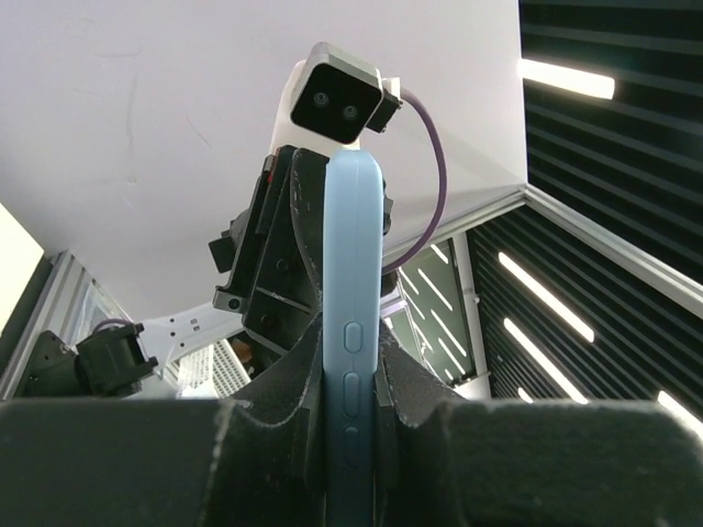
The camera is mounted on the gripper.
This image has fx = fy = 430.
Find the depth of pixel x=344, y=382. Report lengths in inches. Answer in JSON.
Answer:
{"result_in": 3.7}
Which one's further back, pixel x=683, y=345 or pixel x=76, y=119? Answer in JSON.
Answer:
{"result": "pixel x=683, y=345"}
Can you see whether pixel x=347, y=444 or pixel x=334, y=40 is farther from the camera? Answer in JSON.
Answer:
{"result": "pixel x=334, y=40"}
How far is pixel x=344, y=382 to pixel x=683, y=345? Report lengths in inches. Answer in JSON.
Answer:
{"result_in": 126.9}
